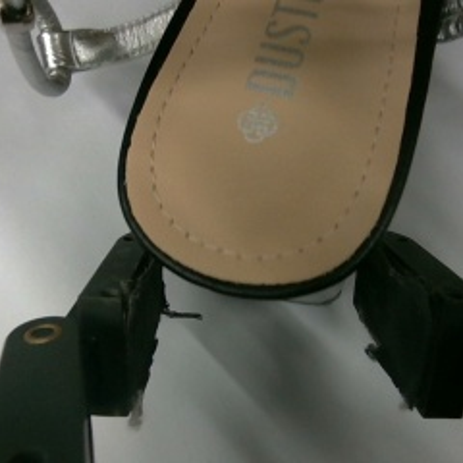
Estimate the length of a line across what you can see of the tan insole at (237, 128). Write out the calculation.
True size ≈ 5.2 cm
Edges: (139, 115), (399, 152)
Apparent size = sqrt((399 - 139)^2 + (152 - 115)^2) = 263 px
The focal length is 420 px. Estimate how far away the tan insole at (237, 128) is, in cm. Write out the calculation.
Distance = focal length * true size / apparent size = 420 * 5.2 / 263 = 8.3 cm
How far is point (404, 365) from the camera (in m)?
0.077
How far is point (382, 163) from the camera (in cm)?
8.3
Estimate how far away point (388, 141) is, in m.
0.085
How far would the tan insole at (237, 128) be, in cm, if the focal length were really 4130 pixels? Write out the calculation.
Distance = focal length * true size / apparent size = 4130 * 5.2 / 263 = 81.7 cm
